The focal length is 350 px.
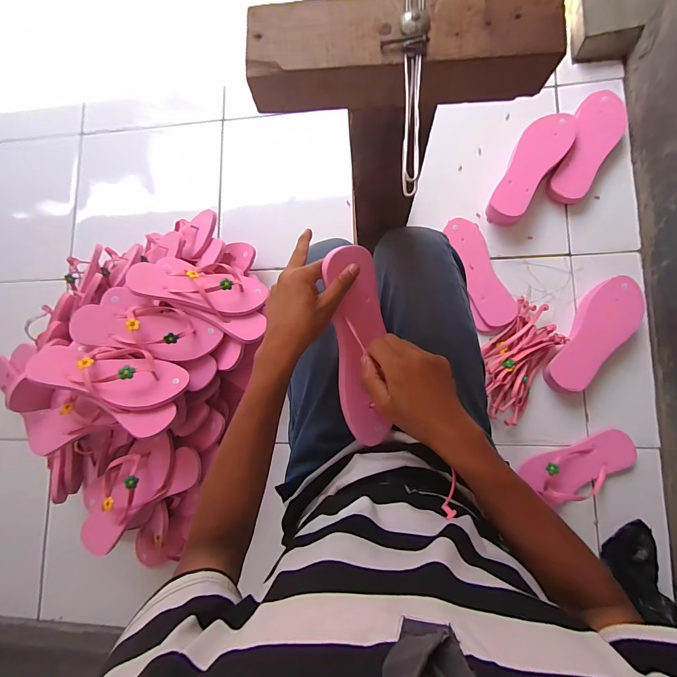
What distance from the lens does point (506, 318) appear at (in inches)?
28.74

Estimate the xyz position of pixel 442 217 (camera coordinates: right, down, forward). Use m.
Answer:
(0.230, -0.267, 0.783)

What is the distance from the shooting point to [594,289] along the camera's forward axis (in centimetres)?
69.6

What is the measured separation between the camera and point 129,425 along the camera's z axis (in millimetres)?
564

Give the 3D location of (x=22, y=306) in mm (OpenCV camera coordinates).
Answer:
(-1028, -105, 1152)

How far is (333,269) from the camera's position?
41.2 cm

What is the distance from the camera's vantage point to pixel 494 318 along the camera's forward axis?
73.1 cm

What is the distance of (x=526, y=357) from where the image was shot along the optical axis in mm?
703

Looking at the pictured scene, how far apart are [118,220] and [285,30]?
90.5cm

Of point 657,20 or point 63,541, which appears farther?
point 63,541

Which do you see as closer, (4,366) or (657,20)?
(657,20)

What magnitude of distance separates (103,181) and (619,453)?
1391 millimetres

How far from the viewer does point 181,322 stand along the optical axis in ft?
2.106

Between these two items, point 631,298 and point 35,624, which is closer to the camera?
point 631,298

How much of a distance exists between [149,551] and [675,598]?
0.998 metres

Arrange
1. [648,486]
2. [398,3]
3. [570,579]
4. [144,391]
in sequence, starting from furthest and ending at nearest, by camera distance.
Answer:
[648,486]
[144,391]
[570,579]
[398,3]

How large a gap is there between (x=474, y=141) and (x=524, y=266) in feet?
1.000

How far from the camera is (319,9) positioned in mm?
248

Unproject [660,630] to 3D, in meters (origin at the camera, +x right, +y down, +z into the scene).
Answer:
(0.258, 0.235, 0.285)

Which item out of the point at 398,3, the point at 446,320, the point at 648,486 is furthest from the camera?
the point at 648,486

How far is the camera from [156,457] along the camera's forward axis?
25.70 inches

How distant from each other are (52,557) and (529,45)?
117.5cm

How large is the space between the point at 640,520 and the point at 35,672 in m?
1.175
